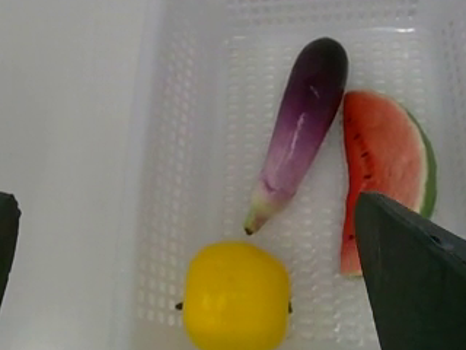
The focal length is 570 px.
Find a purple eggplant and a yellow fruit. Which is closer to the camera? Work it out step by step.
Purple eggplant: pixel (297, 129), depth ≈ 43.7 cm
Yellow fruit: pixel (236, 299), depth ≈ 37.0 cm
Comparison: 37.0 < 43.7
Closer to the camera: yellow fruit
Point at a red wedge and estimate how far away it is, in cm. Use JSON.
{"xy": [380, 177], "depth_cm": 42.2}
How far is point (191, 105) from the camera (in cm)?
47.4
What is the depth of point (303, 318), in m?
0.424
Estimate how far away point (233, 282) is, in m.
0.375
